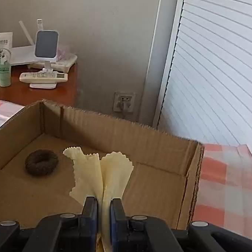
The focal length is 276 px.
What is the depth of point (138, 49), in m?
0.980
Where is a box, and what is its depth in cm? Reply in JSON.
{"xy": [123, 128], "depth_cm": 38.8}
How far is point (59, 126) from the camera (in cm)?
42.3
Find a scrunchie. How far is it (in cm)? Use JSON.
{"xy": [41, 161], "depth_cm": 36.4}
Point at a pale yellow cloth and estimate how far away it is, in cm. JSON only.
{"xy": [101, 171], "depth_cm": 15.6}
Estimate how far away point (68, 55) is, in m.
0.913
